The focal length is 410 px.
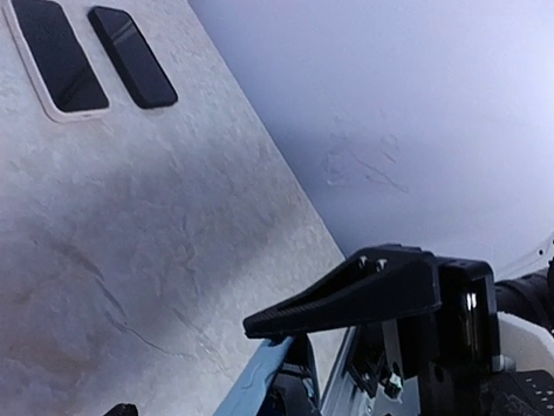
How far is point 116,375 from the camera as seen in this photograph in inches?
9.77

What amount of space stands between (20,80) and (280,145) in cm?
55.6

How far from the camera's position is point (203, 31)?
2.333 feet

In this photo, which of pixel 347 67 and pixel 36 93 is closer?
pixel 36 93

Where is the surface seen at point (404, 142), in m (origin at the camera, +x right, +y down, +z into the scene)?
(0.233, -0.122, 0.729)

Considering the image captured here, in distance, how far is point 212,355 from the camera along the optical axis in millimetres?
336

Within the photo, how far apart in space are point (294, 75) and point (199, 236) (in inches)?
18.22

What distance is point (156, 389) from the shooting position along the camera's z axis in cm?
26.9

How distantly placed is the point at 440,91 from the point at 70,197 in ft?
2.062

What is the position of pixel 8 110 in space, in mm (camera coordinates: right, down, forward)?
(-211, -77, 273)

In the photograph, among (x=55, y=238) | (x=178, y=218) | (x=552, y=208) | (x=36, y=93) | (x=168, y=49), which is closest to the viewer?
(x=55, y=238)

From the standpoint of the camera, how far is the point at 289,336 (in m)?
0.160

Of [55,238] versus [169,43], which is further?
[169,43]

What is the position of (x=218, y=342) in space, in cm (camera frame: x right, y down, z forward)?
(-5.3, 11.8, 35.1)

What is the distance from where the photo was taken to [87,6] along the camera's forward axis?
428mm

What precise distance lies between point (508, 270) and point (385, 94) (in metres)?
0.417

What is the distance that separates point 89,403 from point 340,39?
699 millimetres

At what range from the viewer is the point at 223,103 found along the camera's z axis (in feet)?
2.049

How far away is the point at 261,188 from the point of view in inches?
23.29

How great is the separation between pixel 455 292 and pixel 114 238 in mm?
255

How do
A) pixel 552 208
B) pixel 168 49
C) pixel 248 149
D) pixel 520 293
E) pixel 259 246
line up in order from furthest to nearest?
pixel 552 208 → pixel 248 149 → pixel 168 49 → pixel 259 246 → pixel 520 293

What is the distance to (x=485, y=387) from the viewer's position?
14.9 cm

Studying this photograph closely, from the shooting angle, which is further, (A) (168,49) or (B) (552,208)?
(B) (552,208)
